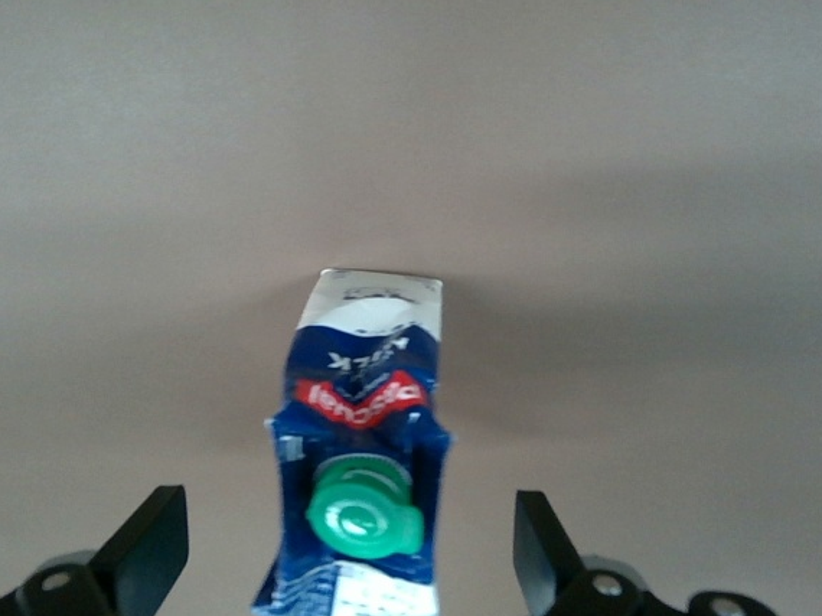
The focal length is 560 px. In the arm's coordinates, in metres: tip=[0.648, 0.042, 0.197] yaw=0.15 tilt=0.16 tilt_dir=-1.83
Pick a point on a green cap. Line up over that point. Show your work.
Green cap: pixel (362, 511)
Going straight down, the gripper lands at: (356, 504)
Offset right in the picture ≈ 0.002 m
Offset up in the picture ≈ 0.000 m
Picture right, in the arm's axes = (cos(yaw), sin(yaw)) = (cos(0.15), sin(0.15)) = (0.989, 0.149)
Picture up, in the arm's axes = (-sin(yaw), cos(yaw)) = (-0.149, 0.989)
Move = offset right * picture right + offset up * picture up = 0.002 * (0.989, 0.149) + 0.000 * (-0.149, 0.989) = (0.002, 0.000) m
Goal = tip + move = (0.648, 0.042) + (0.002, 0.000) = (0.650, 0.042) m
Length of the move = sqrt(0.002^2 + 0.000^2) = 0.002 m
Already lined up (within 0.02 m)? 0.002 < 0.02, so yes
